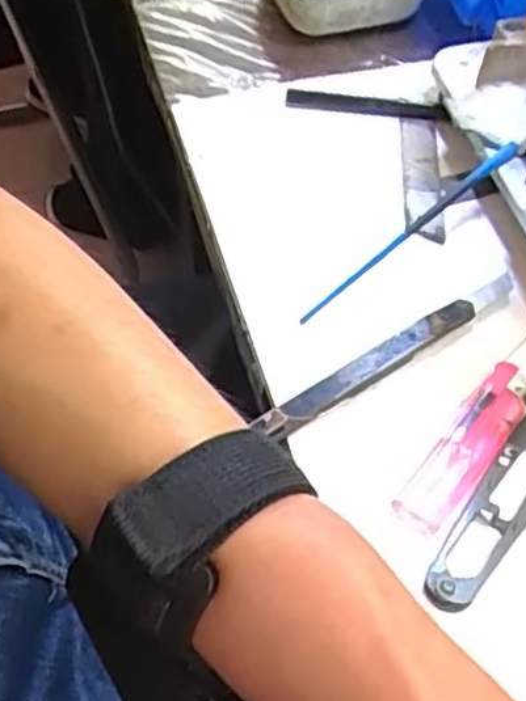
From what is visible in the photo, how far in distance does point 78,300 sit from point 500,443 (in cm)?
16.8

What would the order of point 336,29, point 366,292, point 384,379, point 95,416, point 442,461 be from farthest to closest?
1. point 366,292
2. point 336,29
3. point 384,379
4. point 442,461
5. point 95,416

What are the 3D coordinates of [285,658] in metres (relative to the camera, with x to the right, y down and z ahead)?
(0.005, 0.069, 0.176)

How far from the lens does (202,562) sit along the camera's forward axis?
18.6cm

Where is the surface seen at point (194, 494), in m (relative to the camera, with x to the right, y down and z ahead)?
(-0.016, 0.034, 0.189)

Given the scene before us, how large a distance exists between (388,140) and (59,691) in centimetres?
32.1

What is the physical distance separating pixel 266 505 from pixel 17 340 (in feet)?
0.272

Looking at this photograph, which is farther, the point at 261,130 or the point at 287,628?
the point at 261,130

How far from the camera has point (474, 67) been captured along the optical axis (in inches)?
16.68

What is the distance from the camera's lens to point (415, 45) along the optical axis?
0.451 m

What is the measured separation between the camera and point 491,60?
0.393m

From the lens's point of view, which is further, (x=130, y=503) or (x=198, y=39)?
(x=198, y=39)

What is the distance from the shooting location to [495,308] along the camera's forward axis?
34.6 cm

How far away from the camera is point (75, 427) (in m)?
0.208

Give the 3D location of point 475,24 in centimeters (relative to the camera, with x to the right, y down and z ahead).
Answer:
(11.2, -17.1, 44.4)

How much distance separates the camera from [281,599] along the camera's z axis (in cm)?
17.8

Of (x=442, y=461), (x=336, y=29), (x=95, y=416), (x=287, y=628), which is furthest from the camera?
(x=336, y=29)

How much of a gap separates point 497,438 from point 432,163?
0.161m

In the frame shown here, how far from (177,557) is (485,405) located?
0.533 feet

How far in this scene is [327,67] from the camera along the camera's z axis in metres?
0.445

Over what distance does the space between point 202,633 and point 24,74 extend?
888 millimetres

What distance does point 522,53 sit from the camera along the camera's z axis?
0.390m
